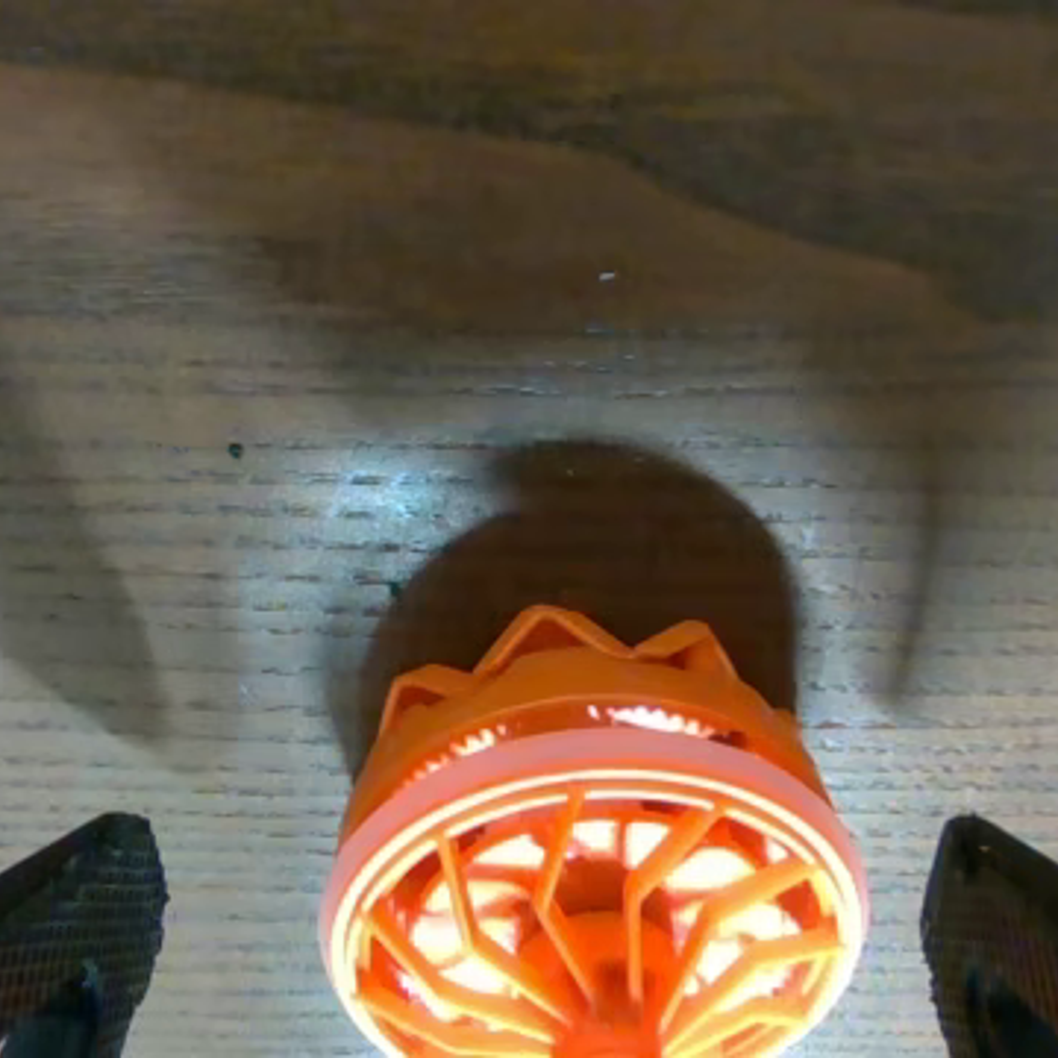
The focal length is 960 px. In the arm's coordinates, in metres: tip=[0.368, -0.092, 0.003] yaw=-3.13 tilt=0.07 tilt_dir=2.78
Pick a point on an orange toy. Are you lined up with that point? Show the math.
Orange toy: pixel (595, 897)
Going straight down, the gripper lands at: (516, 868)
Gap right in the image ≈ 0.005 m
Gap up in the image ≈ 0.010 m (as if seen from straight overhead; perspective puts the point's pixel below the landing spot)
Image right, in the arm's axes = (cos(yaw), sin(yaw)) = (cos(-3.13), sin(-3.13)) = (-1.000, -0.012)
Image up, in the arm's axes = (-sin(yaw), cos(yaw)) = (0.012, -1.000)
Move = gap right × image right + gap up × image up = 0.005 × (-1.000, -0.012) + 0.010 × (0.012, -1.000) = (-0.005, -0.010) m
Goal = tip + move = (0.368, -0.092) + (-0.005, -0.010) = (0.363, -0.102) m
Length of the move = √((-0.005)² + (-0.010)²) = 0.011 m
Lined up (within 0.02 m)? 0.011 < 0.02, so yes
